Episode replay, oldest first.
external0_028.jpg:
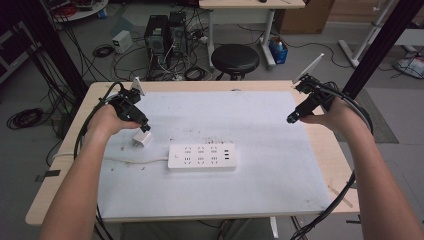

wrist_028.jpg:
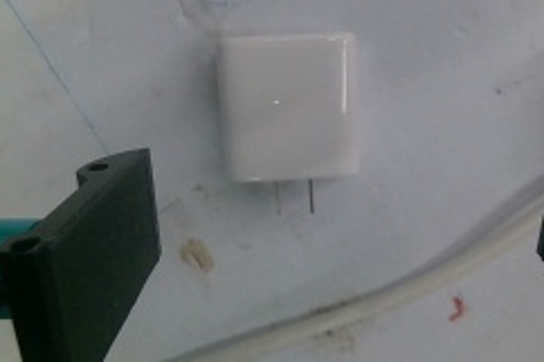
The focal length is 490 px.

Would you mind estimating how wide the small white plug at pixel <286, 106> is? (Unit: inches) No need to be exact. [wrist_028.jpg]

Roughly 2 inches.

